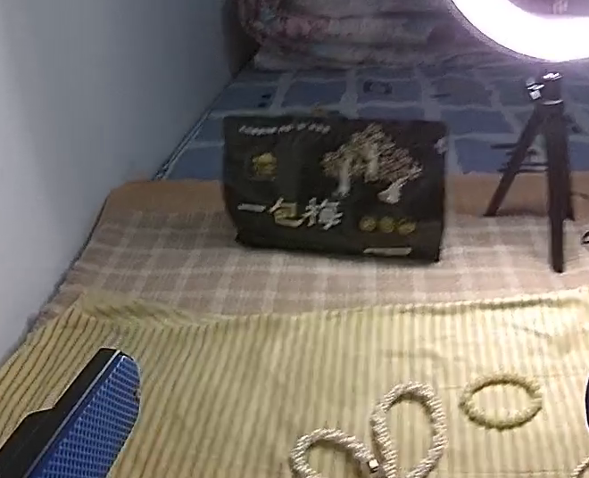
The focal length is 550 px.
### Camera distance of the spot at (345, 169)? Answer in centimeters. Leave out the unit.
56

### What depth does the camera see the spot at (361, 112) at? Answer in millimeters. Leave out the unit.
1002

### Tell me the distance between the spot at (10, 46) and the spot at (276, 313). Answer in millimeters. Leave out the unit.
379

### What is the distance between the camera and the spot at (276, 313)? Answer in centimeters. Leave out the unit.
53

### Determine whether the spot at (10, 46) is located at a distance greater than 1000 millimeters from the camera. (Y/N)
N.

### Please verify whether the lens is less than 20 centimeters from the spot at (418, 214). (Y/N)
N.

